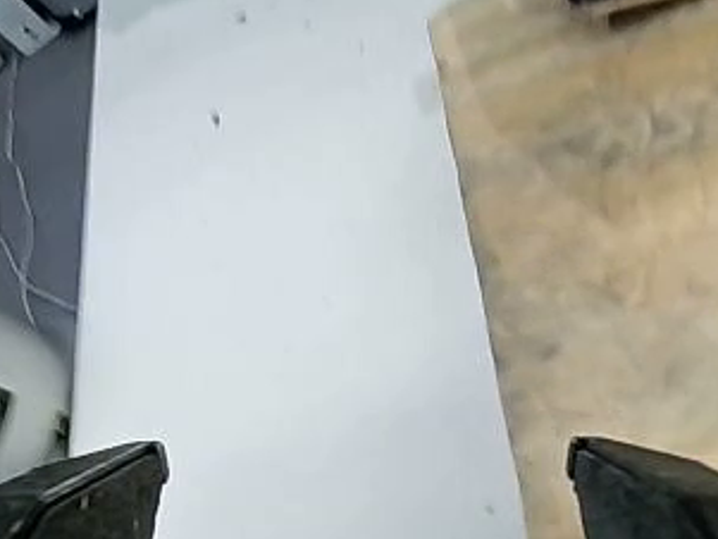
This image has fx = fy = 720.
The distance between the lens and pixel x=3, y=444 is two hundred five millimetres.
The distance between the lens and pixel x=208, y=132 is two hundred forty-eight millimetres.
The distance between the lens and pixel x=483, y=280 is one hundred forty-three millimetres.
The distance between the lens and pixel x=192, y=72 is two hundred seventy-one millimetres.
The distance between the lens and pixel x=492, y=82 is one hundred sixty-seven millimetres.
